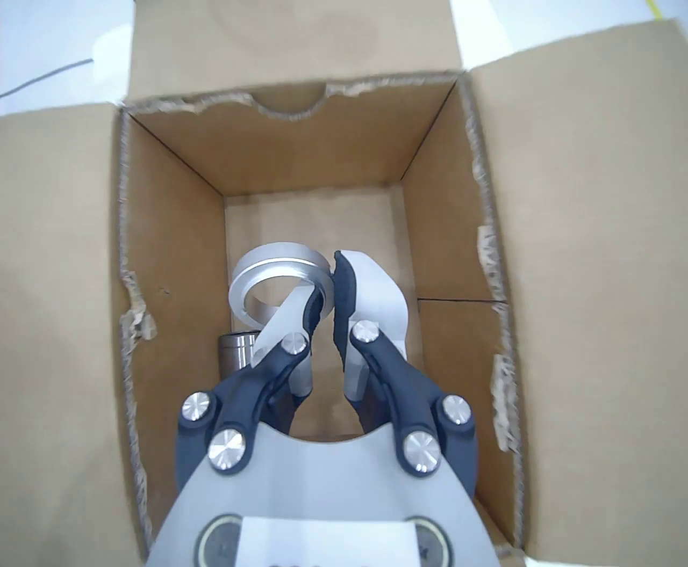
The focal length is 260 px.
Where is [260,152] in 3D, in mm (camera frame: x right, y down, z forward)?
(-65, -109, 223)

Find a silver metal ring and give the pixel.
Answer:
(252, 273)

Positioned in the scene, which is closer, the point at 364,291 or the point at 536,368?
the point at 364,291

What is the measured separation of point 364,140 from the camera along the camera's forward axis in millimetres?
219

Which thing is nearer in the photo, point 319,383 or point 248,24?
point 248,24

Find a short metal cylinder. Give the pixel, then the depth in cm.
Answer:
(237, 355), 25.0 cm

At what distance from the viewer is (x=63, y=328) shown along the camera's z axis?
141 mm

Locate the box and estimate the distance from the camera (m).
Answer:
(173, 226), 0.204 m

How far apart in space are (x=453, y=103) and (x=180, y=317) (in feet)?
0.841

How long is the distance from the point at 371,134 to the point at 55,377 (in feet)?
0.887

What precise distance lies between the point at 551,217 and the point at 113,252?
255 millimetres

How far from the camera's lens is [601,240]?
123 millimetres

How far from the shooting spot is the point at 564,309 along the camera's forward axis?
0.422 ft

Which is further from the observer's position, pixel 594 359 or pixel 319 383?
pixel 319 383

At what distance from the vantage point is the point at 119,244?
0.156m

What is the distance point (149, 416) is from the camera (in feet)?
0.526

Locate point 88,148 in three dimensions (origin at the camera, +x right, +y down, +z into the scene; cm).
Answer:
(-15.5, -8.1, 15.2)

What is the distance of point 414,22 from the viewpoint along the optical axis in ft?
0.518

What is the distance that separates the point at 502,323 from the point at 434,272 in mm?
100

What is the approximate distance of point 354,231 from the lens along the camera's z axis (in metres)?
0.304
